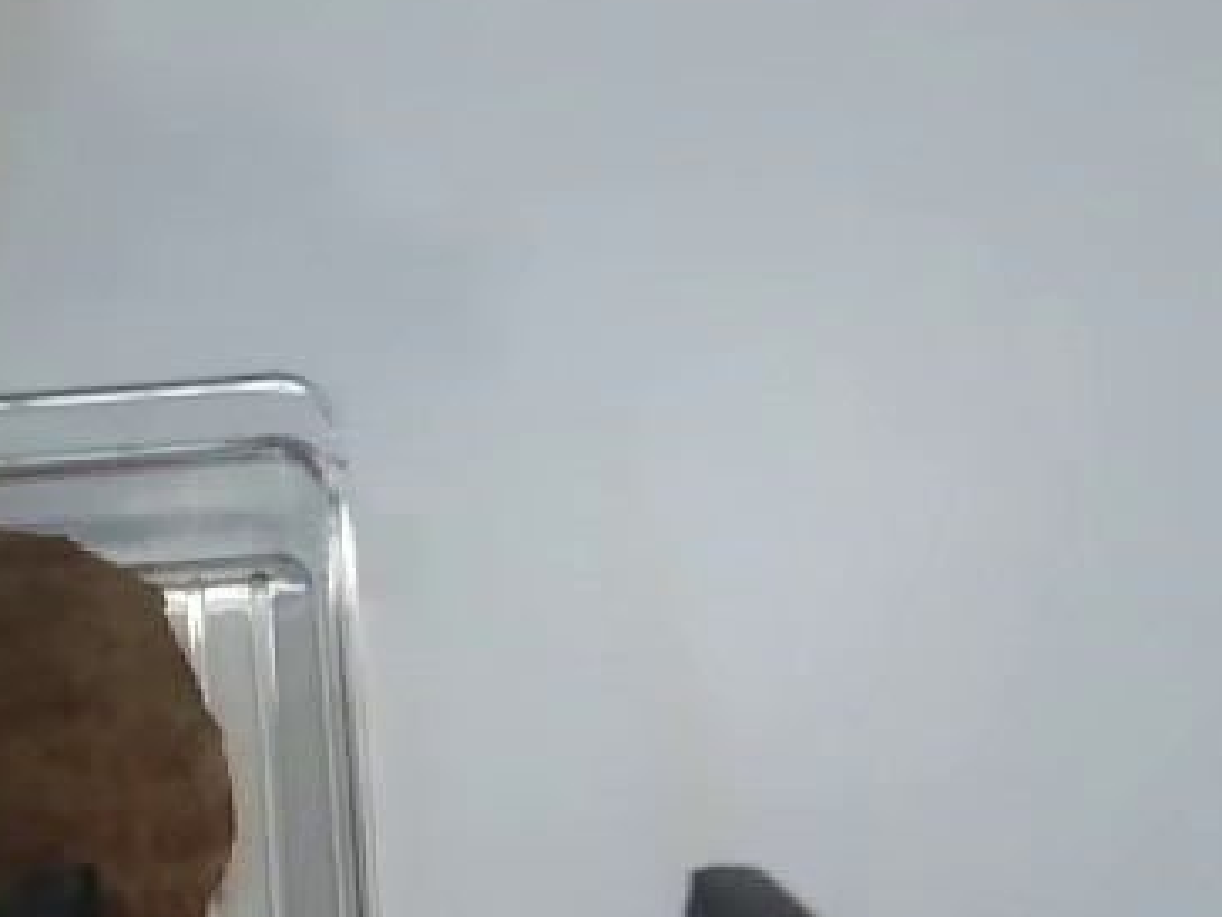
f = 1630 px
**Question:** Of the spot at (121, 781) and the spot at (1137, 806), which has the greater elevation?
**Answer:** the spot at (121, 781)

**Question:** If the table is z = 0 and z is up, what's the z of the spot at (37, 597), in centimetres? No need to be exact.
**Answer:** 4 cm

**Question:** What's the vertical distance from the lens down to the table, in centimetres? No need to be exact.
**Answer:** 28 cm

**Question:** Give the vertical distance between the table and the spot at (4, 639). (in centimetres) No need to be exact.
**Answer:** 5 cm

